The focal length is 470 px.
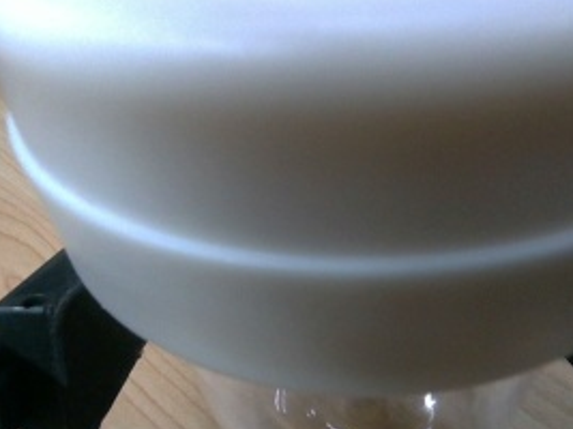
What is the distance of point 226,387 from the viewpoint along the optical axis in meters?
0.133

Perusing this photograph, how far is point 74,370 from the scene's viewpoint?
0.067 metres

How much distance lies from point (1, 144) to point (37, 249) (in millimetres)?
97

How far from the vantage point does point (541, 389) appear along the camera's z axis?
4.86 inches

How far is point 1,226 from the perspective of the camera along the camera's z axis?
19.9cm

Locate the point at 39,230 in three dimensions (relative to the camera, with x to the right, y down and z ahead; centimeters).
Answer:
(-10.2, 0.7, 19.5)

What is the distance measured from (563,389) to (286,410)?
0.075 meters

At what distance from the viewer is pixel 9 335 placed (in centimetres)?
6.4

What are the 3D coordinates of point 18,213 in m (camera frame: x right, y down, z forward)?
(-0.117, 0.000, 0.204)

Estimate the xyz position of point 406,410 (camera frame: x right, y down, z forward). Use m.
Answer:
(0.031, 0.050, 0.118)

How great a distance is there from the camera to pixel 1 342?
6.4 cm

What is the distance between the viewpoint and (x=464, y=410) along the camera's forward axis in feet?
0.398

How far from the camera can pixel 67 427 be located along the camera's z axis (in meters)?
0.067

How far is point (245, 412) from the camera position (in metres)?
0.127
